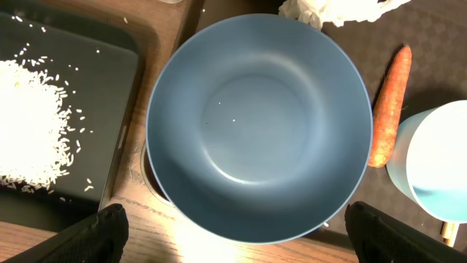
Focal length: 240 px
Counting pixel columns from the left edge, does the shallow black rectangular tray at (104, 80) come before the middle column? Yes
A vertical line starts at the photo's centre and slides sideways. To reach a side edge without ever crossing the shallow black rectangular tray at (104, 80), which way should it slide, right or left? Right
